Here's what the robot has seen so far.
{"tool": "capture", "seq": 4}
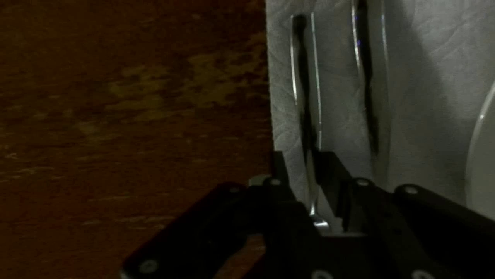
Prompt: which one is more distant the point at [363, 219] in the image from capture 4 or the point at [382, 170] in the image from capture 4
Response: The point at [382, 170] in the image from capture 4.

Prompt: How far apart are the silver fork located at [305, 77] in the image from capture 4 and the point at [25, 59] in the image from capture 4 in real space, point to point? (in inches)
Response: 5.9 inches.

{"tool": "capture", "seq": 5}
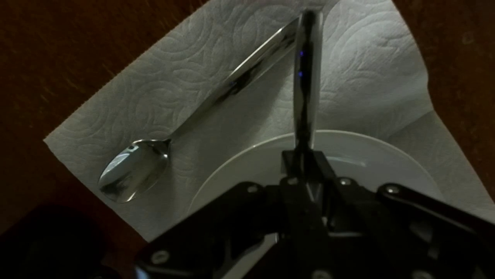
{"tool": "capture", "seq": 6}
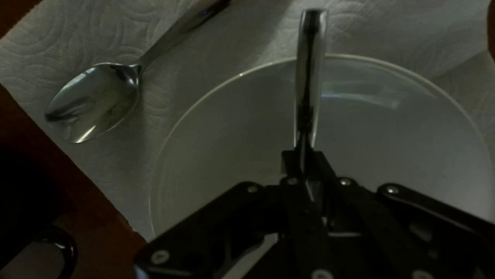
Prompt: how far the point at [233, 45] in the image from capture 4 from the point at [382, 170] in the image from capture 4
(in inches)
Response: 4.6 inches.

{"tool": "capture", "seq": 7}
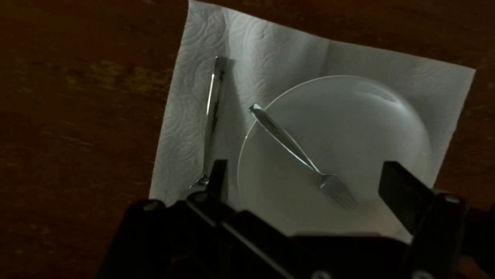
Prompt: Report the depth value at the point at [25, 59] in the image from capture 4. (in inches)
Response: 6.0 inches.

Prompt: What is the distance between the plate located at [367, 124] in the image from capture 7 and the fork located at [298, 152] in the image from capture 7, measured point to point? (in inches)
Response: 3.3 inches.

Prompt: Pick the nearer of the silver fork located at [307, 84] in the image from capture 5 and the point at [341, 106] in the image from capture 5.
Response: The silver fork located at [307, 84] in the image from capture 5.

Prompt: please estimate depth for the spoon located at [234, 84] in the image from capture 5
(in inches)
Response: 8.4 inches.

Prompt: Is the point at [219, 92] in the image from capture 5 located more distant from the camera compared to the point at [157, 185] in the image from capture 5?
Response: No.

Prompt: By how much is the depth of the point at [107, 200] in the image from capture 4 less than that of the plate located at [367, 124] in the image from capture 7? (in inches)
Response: 5.1 inches.

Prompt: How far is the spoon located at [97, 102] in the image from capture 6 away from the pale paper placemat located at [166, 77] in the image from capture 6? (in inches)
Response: 1.8 inches.

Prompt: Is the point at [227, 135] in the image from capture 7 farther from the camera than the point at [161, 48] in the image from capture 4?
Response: Yes.

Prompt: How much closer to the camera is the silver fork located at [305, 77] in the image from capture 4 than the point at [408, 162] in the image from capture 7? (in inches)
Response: 6.8 inches.

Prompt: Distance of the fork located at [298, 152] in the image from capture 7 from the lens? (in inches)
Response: 12.9 inches.

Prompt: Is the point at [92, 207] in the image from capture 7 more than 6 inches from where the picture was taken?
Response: Yes.

